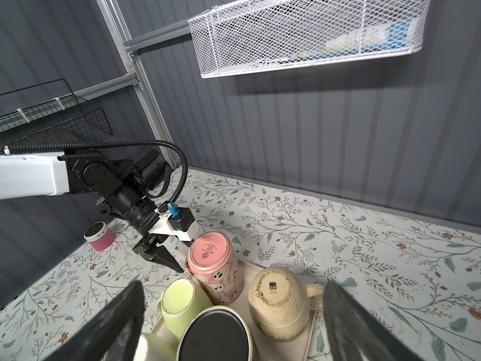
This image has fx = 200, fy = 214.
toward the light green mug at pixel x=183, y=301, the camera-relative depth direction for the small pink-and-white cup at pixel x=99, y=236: closer
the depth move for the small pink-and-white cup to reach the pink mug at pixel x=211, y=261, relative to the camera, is closer
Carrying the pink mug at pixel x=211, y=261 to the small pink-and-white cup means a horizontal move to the left in the frame.
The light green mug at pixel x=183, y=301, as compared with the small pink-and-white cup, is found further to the right in the image.
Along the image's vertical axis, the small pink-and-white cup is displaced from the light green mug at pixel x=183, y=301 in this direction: up.
